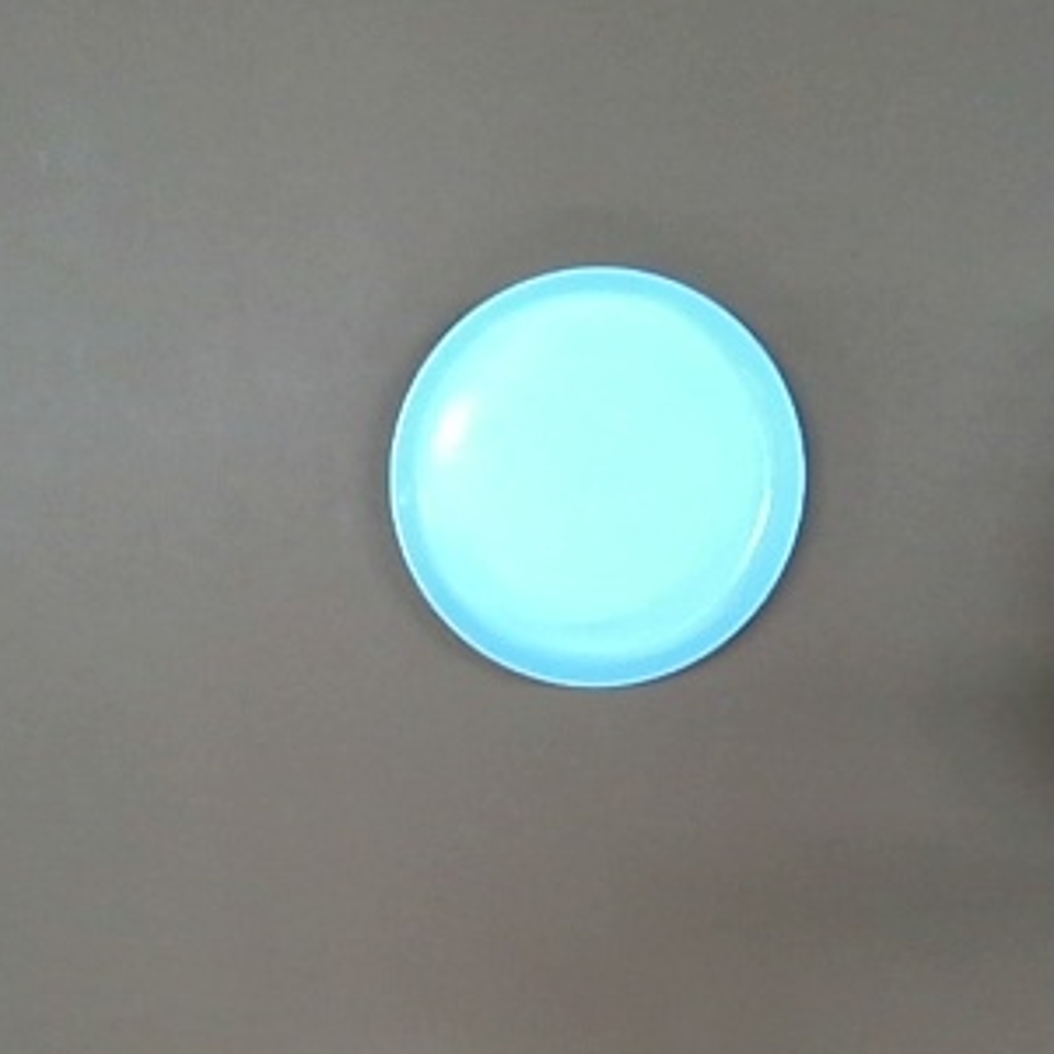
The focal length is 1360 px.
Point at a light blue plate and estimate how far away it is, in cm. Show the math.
Position in the image: (597, 453)
Edges: (597, 267), (597, 684)
Size in pixels = 684 - 267 = 417 px
Actual size ≈ 18.5 cm
Depth = focal length * actual size / size in pixels = 1360 * 18.5 / 417 = 60.3 cm
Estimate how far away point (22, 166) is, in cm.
61.1
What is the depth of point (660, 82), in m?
0.597
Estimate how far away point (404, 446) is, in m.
0.612
